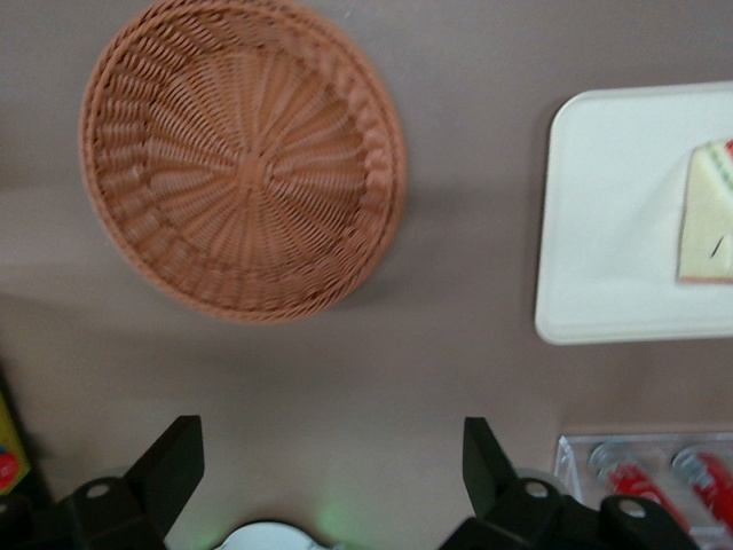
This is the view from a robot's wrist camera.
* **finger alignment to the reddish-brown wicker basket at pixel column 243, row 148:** Left: 108 millimeters; up: 134 millimeters
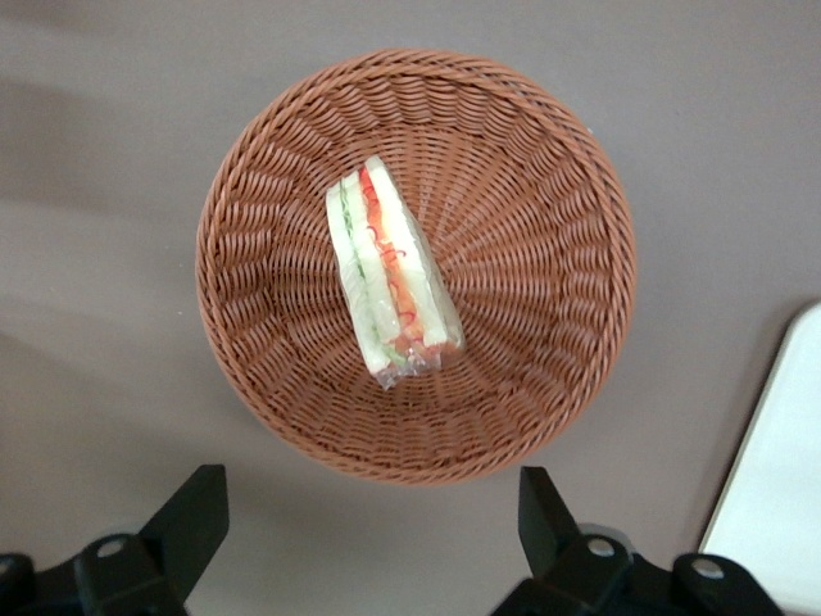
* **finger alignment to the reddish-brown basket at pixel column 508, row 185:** Right: 80 millimeters; up: 111 millimeters
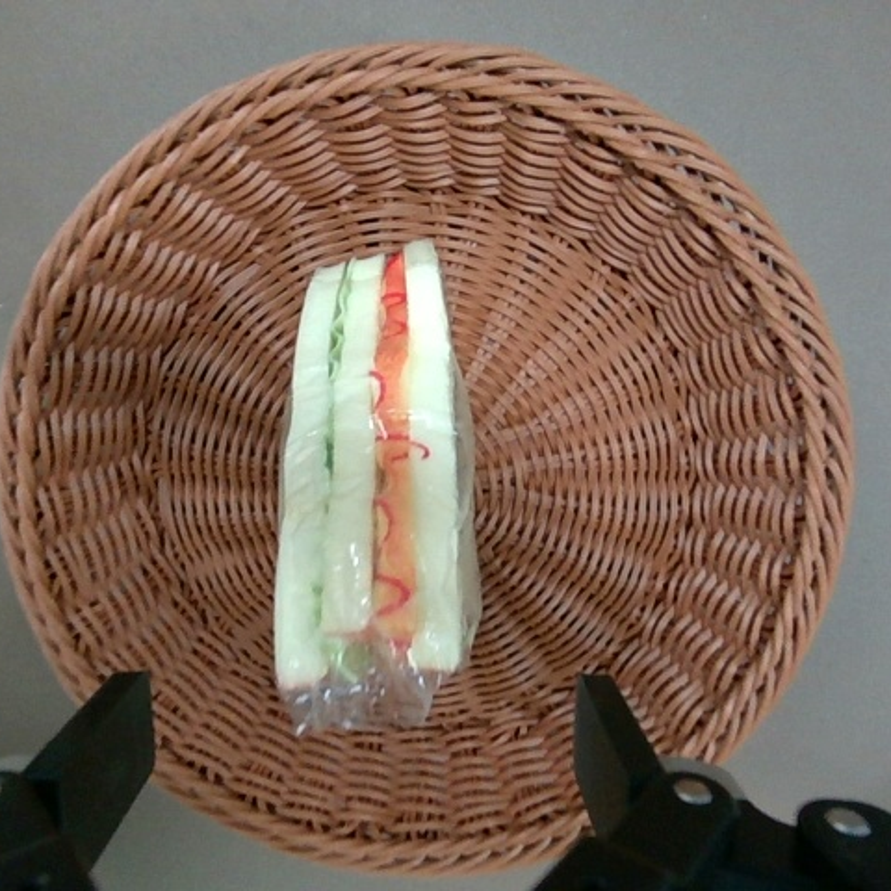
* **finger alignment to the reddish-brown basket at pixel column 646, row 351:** Right: 98 millimeters; up: 72 millimeters
